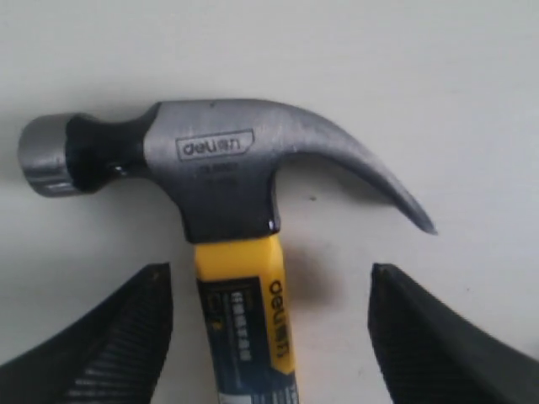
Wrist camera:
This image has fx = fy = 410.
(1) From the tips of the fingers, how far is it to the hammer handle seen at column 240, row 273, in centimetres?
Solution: 2.1 cm
